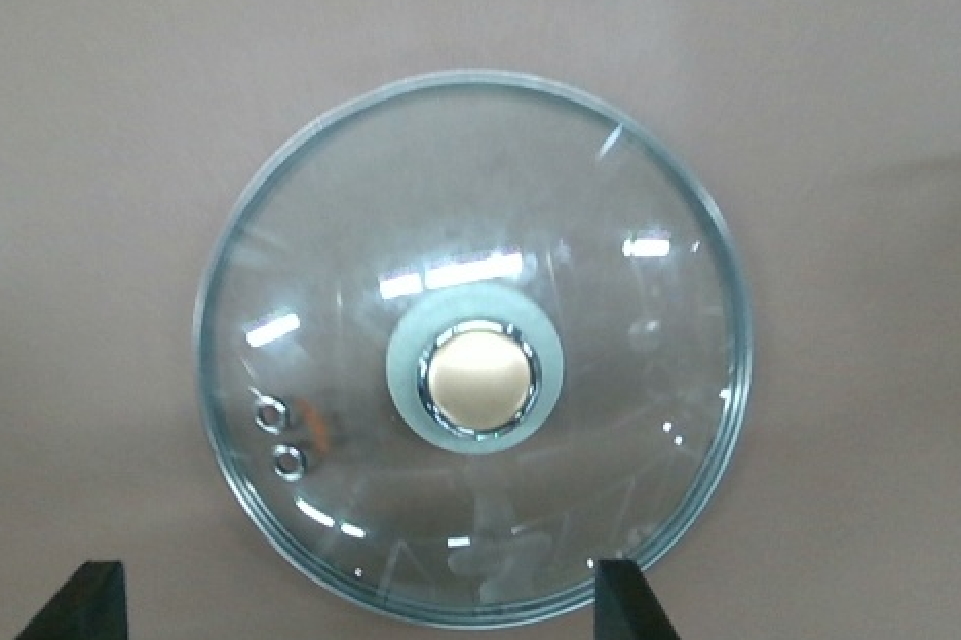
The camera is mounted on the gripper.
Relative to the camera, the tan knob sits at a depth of 303 mm.
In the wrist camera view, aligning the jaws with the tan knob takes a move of 35 mm to the right and 11 mm up.
